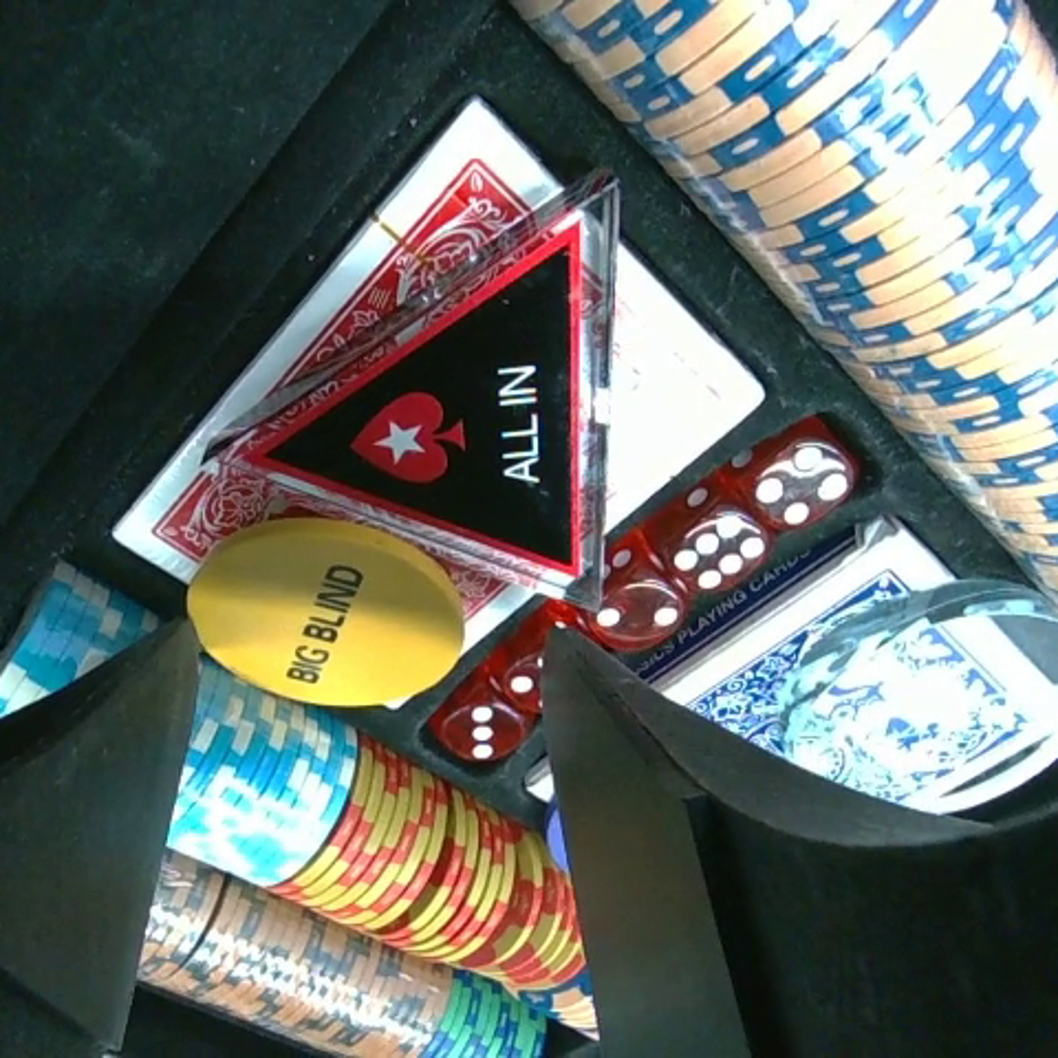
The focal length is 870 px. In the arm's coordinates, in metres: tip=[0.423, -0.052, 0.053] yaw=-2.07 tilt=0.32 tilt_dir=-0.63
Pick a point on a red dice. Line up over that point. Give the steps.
Red dice: pixel (799, 474)
Going straight down, the gripper lands at: (367, 648)
Error right in the image: about 0.073 m
Error up in the image: about 0.027 m
Image right, in the arm's axes = (cos(yaw), sin(yaw)) = (cos(-2.07), sin(-2.07)) = (-0.479, -0.878)
Image up, in the arm's axes = (-sin(yaw), cos(yaw)) = (0.878, -0.479)
Move = error right * image right + error up * image up = 0.073 * (-0.479, -0.878) + 0.027 * (0.878, -0.479) = (-0.011, -0.077) m
Goal = tip + move = (0.423, -0.052) + (-0.011, -0.077) = (0.412, -0.129) m
Length of the move = sqrt((-0.011)^2 + (-0.077)^2) = 0.078 m
Lined up already (within 0.02 m)? 0.078 >= 0.02, so no
